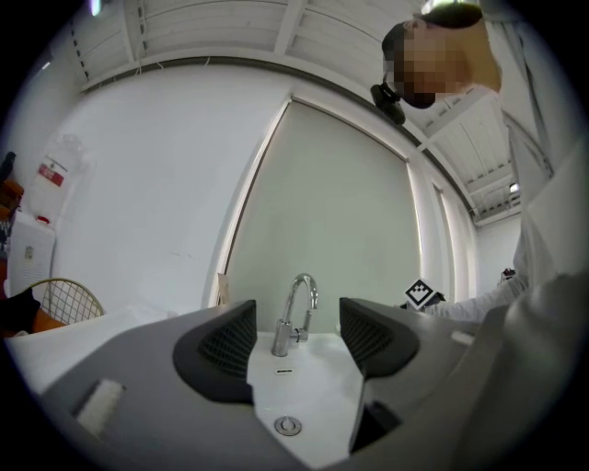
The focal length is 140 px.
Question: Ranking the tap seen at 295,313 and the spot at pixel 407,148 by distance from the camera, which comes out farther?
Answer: I think the spot at pixel 407,148.

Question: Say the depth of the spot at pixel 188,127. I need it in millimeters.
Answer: Somewhere near 469 mm.

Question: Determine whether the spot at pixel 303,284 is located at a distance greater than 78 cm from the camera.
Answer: no

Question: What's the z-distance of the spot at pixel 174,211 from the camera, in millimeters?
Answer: Depth: 384 mm.

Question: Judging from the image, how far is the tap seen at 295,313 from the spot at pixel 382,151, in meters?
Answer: Looks like 1.682 m.

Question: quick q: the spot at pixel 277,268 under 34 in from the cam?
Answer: yes

